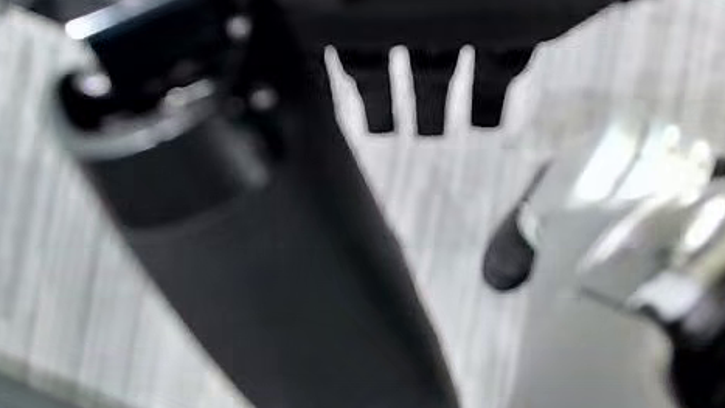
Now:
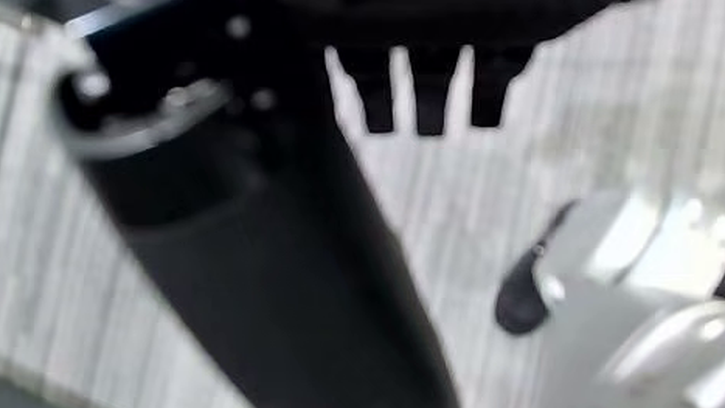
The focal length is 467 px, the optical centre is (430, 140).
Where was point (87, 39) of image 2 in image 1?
on the gripper
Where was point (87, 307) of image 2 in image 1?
[69, 290]
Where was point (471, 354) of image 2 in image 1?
[459, 315]
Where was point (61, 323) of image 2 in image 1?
[43, 308]
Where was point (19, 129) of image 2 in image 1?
out of view
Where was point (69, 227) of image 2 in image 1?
[44, 210]
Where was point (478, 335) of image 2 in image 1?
[466, 296]
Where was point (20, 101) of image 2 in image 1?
out of view
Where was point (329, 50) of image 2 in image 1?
on the gripper
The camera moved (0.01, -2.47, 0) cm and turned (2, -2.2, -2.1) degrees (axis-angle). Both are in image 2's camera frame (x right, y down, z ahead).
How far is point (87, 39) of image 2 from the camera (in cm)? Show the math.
In image 1: it moves with the camera, so can't triangulate
Depth by eye ~ 5.0 cm
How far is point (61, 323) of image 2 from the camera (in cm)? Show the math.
In image 1: (43, 308)
Lens distortion: small
Without the rotation = (43, 308) rotated by (-2, 2.2, 2.1) degrees = (62, 307)
Parallax in y = 307 - 323 = -16 px
Pixels from centre = 307 - 140 = 167 px
Depth = (focal length * move down - pixels from centre * move ahead) / parallax = (467 * (-2.47) - 167 * 0) / (-16) = (-1153.49 - 0) / (-16) = -1153.49 / (-16) = 72.1 cm
